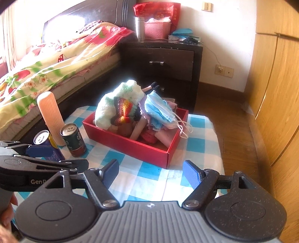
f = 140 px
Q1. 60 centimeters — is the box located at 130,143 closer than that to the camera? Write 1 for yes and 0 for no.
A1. 1

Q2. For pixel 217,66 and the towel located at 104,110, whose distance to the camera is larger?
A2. pixel 217,66

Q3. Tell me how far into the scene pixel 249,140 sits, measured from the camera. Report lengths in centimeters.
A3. approximately 76.3 centimeters

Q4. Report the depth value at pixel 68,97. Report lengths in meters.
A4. approximately 0.571 meters

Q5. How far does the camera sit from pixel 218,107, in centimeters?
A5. approximately 104.7 centimeters

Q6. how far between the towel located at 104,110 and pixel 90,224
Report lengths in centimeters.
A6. approximately 34.1 centimeters

